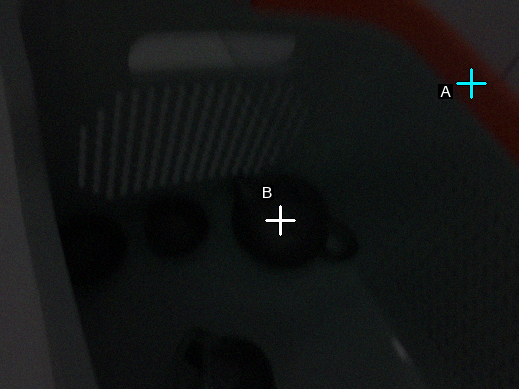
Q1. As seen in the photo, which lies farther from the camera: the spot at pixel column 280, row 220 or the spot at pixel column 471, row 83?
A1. the spot at pixel column 280, row 220

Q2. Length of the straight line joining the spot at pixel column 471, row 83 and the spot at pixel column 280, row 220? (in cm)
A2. 15.4 cm

